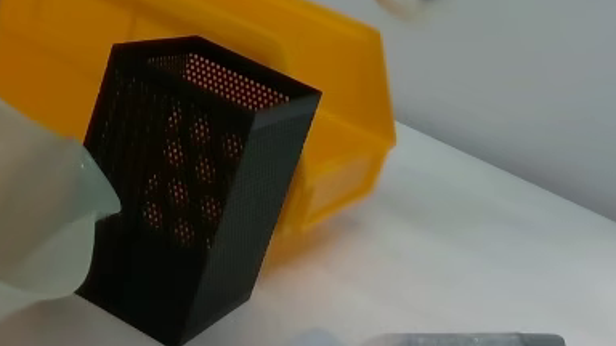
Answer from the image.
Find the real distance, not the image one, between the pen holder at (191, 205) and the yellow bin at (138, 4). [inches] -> 5.7
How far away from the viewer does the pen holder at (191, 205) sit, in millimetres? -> 398
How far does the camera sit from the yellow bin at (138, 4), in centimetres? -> 50.7
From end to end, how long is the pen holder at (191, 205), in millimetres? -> 133
